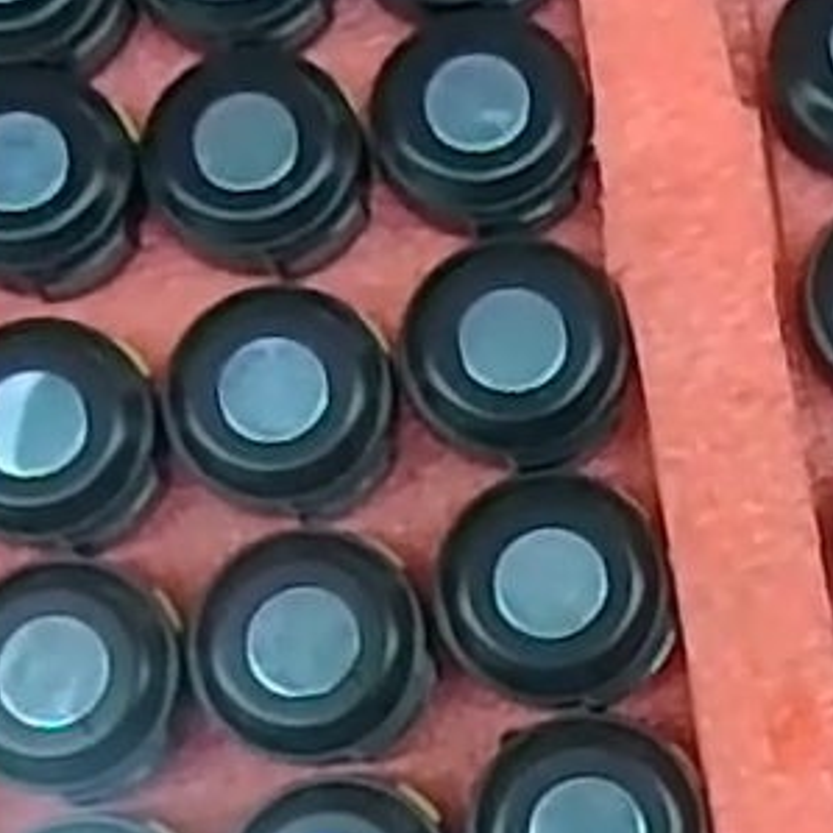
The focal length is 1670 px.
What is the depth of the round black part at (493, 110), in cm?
22.8
